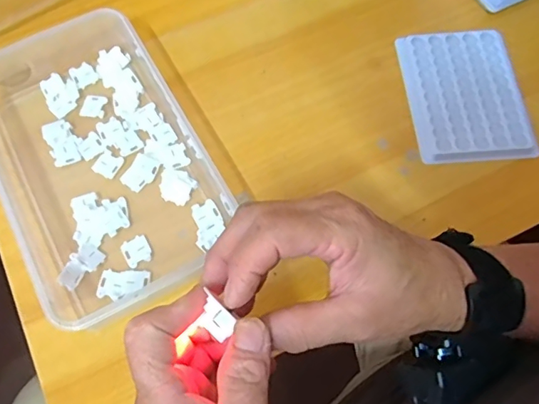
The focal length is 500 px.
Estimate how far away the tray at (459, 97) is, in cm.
43.0
